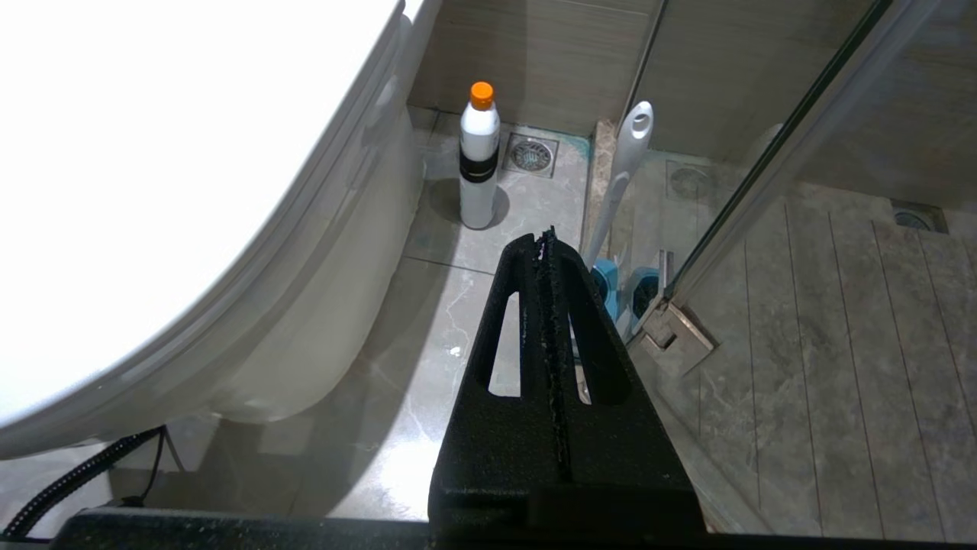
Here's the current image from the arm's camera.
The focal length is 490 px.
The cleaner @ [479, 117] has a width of 0.057 m.
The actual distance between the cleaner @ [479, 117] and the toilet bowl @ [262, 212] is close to 0.378 m.
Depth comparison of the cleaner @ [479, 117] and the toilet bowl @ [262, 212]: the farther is the cleaner.
